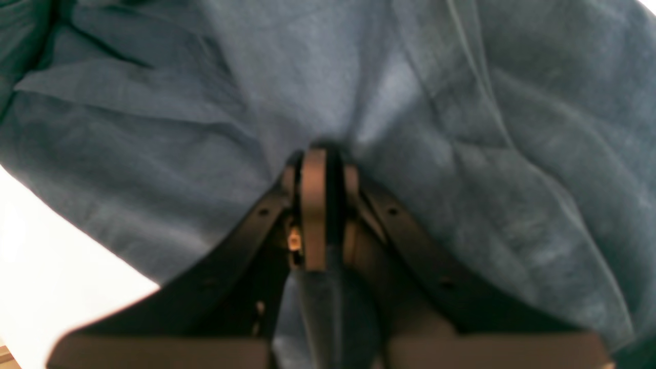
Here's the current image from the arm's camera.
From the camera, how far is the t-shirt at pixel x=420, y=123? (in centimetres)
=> Looks like 10.7 centimetres.
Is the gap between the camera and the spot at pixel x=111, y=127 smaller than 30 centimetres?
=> yes
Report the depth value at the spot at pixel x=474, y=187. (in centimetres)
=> That's 10.7 centimetres.
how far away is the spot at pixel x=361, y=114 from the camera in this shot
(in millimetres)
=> Looks like 110 millimetres.
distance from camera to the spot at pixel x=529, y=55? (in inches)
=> I'd say 4.1 inches.
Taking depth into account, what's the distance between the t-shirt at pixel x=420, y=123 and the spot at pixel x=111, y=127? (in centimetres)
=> Estimated: 14.6 centimetres.
